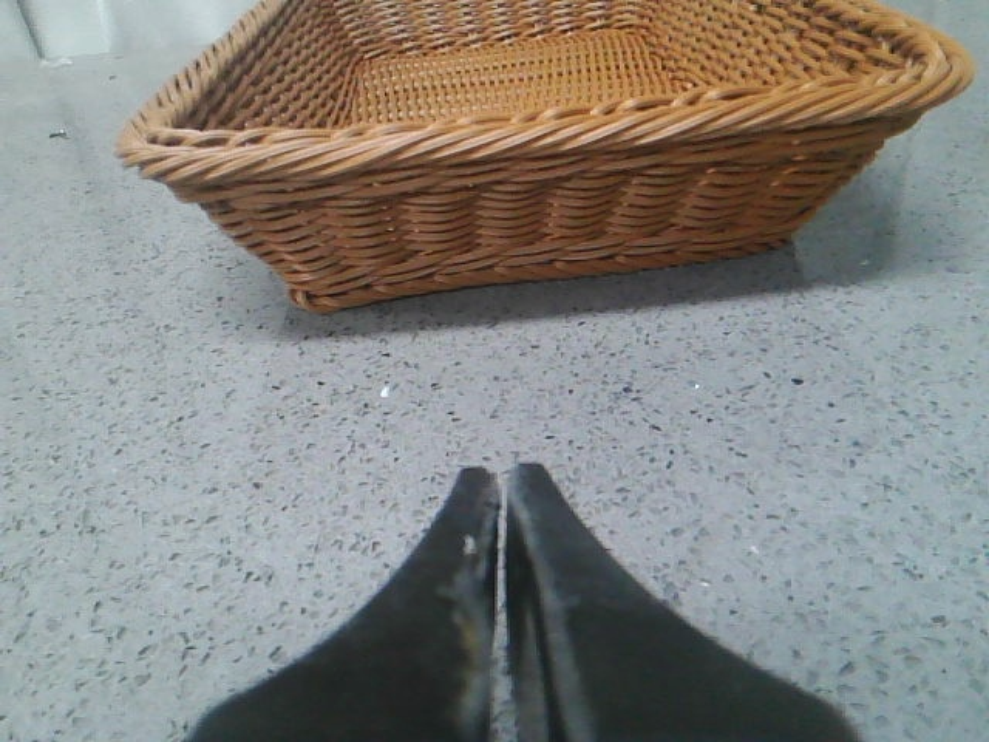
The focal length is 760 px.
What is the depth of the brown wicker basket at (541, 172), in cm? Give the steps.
Actual size ≈ 21.2 cm
Opposite edges: (118, 156), (875, 156)
Apparent size = 875 - 118 = 757 px
Depth = focal length * actual size / apparent size = 760 * 21.2 / 757 = 21.3 cm
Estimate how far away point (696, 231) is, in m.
0.242
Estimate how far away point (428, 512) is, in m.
0.181
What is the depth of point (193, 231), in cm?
32.1
